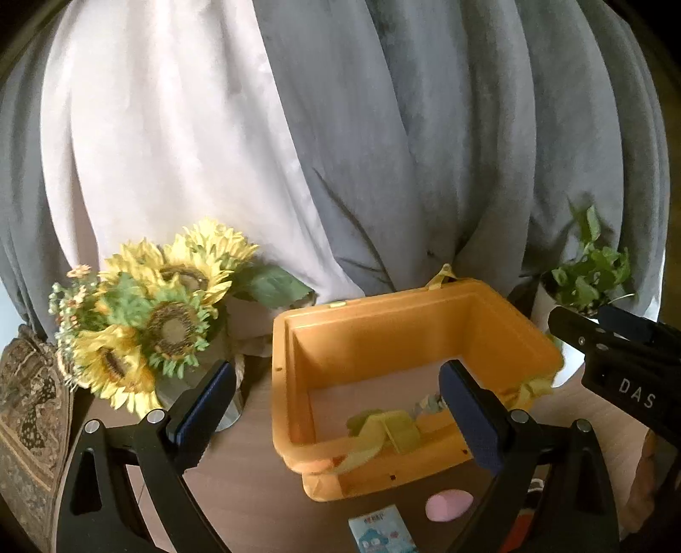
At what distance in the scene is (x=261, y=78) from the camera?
0.265 metres

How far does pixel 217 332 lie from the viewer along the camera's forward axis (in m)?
0.255

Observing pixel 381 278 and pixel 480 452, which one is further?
pixel 381 278

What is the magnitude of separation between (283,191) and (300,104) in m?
0.124

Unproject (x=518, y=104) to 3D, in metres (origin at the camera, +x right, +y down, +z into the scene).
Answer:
(0.211, -0.216, 0.191)

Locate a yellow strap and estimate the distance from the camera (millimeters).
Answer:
(383,430), 161 millimeters

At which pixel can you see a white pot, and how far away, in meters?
(542, 308), 0.283 meters

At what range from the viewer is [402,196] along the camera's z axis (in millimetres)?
297

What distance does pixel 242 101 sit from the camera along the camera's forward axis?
24.2cm

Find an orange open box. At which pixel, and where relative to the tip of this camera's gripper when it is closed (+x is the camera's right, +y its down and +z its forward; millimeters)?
(426,315), offset (118, 0, 202)

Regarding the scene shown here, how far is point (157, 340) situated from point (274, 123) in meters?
0.309

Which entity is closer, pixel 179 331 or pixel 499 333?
pixel 179 331

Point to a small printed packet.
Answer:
[381, 530]

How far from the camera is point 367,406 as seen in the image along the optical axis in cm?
33.1

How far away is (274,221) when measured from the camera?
0.316 m

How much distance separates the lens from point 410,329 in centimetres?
33.7

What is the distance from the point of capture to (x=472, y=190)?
12.83 inches

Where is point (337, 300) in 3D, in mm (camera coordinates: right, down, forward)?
(1, 17, 415)

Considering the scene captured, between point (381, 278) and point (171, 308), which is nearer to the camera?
point (171, 308)

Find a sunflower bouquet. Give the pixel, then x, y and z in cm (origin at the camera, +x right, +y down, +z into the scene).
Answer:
[158, 315], at (-14.4, 2.1, 17.4)

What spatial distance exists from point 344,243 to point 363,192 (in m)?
0.121

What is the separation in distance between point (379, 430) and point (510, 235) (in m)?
0.304
